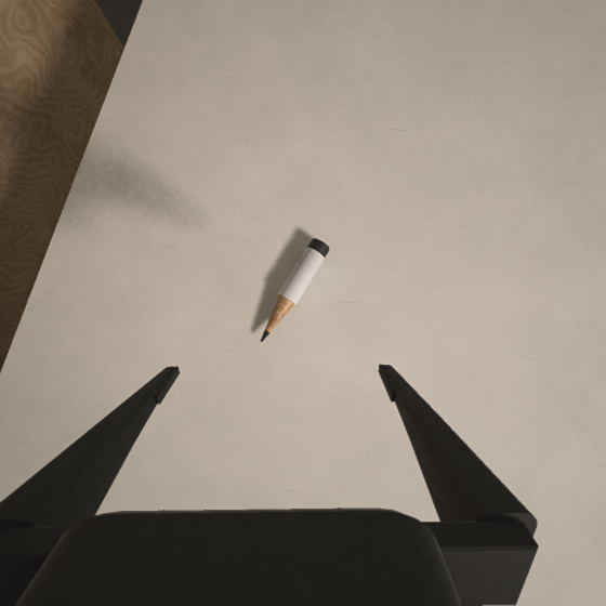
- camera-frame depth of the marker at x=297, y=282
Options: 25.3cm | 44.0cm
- 25.3cm
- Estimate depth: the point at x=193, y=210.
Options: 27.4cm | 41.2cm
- 27.4cm
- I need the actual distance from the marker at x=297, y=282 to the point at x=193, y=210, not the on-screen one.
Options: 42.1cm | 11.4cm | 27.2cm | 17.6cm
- 11.4cm
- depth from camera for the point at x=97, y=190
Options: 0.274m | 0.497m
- 0.274m
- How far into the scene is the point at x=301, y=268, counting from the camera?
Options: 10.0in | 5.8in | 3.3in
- 10.0in
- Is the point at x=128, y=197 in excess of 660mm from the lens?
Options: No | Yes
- No
